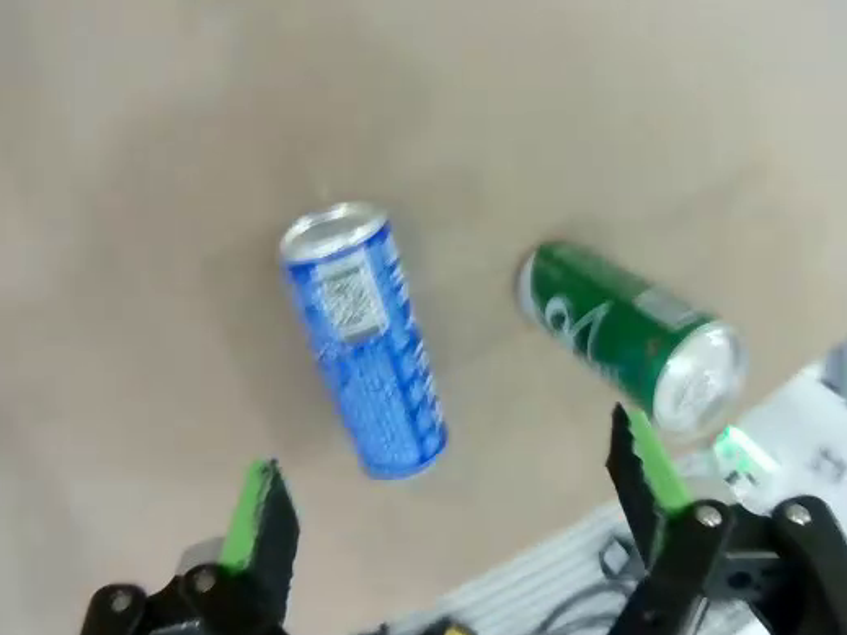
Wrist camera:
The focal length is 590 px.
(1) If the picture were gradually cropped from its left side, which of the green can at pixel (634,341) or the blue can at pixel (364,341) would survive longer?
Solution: the green can
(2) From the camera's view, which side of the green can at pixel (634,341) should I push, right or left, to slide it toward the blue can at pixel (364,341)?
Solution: right
